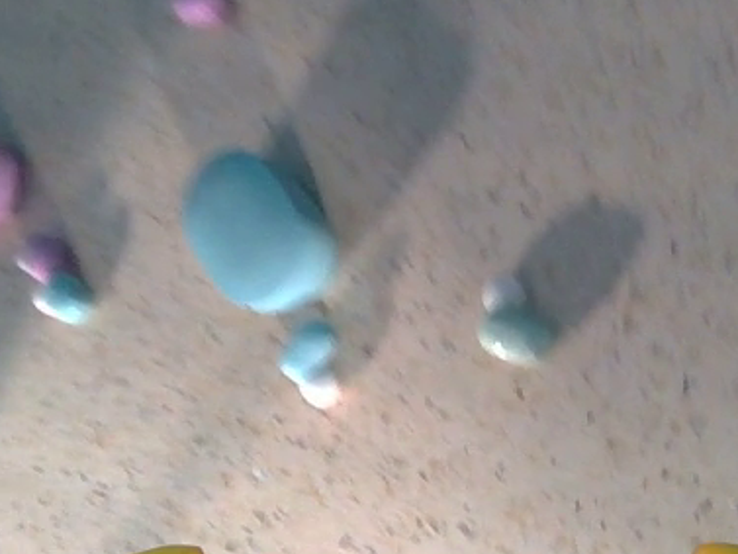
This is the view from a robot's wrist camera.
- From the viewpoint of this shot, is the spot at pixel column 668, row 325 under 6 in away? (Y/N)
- N
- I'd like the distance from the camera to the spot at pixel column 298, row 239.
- Around 9.6 in
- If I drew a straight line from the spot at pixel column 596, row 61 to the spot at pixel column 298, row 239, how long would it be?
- Around 4.1 in
